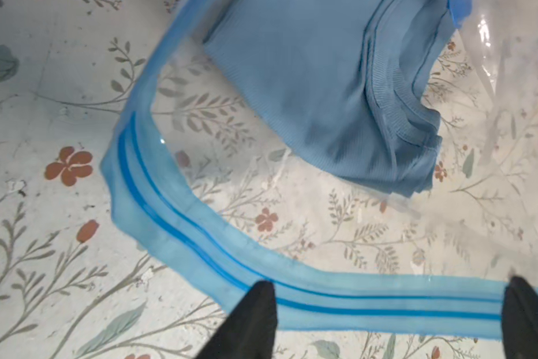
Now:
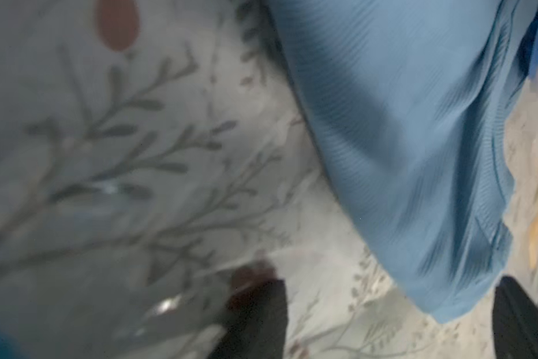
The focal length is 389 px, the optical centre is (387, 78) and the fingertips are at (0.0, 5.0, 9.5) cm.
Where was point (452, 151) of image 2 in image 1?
[364, 112]
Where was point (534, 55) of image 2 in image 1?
[452, 15]
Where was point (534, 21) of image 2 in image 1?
[430, 4]
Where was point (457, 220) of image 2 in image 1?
[382, 141]
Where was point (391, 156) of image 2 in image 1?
[315, 133]
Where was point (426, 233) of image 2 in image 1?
[361, 154]
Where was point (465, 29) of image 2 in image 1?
[341, 54]
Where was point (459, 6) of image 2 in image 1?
[331, 46]
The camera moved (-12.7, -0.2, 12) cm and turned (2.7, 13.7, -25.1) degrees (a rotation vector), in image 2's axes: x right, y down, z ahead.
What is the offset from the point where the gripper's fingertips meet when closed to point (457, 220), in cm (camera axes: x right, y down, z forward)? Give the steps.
Match in image 1: (382, 141)
Lens distortion: small
Corrected for the turn = (382, 141) rotated by (-2.7, -13.7, 25.1) degrees = (257, 133)
Disparity in x = 257 - 457 = -200 px
Pixels from centre = 257 - 387 = -130 px
Depth = (focal length · move right - pixels from centre · move ahead) / disparity = (389 · (-12.7) - (-130) · 12) / (-200) = (-4940.3 - (-1560)) / (-200) = -3380.3 / (-200) = 16.9 cm
Right of the camera ≈ 3.0 cm
Down from the camera ≈ 5.8 cm
From the fingertips = (right, down, depth) - fingertips = (3.0, 5.8, 16.9) - (0.0, 5.0, 9.5) = (3.0, 0.8, 7.4) cm
Between the fingers? no
